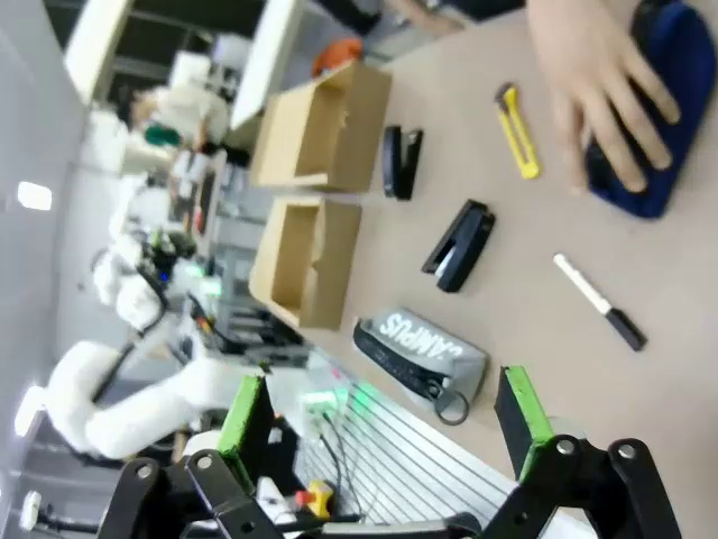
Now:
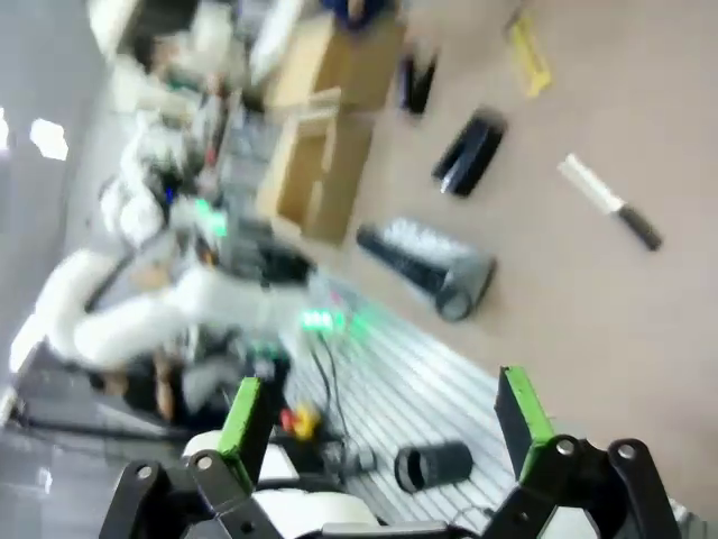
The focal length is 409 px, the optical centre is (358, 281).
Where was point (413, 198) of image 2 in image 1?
[407, 288]
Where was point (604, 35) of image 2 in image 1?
[591, 118]
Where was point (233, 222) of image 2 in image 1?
[228, 287]
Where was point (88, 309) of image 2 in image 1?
[94, 401]
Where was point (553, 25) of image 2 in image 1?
[538, 106]
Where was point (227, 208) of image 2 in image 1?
[220, 273]
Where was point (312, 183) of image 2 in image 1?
[304, 265]
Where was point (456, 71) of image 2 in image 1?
[441, 154]
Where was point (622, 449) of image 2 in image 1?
on the gripper
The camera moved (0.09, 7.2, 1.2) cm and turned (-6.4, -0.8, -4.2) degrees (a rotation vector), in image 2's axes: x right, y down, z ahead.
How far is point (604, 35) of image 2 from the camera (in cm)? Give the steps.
In image 1: (591, 118)
Lens distortion: too large to triangulate
Estimated depth ≈ 32.9 cm
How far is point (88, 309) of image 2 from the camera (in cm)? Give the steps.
In image 1: (94, 401)
Lens distortion: too large to triangulate
Estimated depth ≈ 79.3 cm
